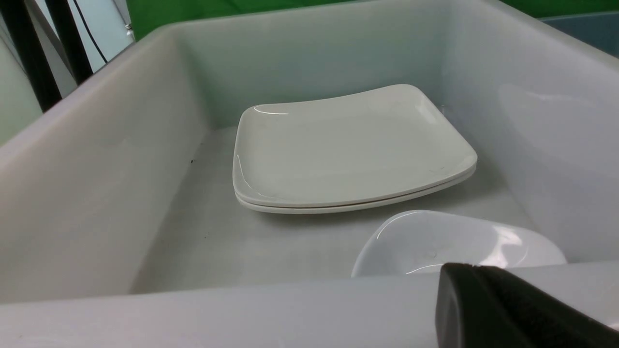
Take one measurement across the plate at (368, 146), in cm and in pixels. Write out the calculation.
Real size: about 23.4 cm
Opposite edges: (233, 165), (457, 132)
Size in the image = sqrt((457 - 233)^2 + (165 - 132)^2) = 226 px
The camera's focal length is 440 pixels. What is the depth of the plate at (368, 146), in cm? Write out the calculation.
Distance from the camera = focal length * real size / size in the image = 440 * 23.4 / 226 = 45.6 cm
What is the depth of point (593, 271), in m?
0.136
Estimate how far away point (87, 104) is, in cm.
34.4
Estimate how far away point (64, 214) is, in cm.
29.7
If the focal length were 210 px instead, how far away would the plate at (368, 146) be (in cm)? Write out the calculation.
Distance from the camera = focal length * real size / size in the image = 210 * 23.4 / 226 = 21.7 cm
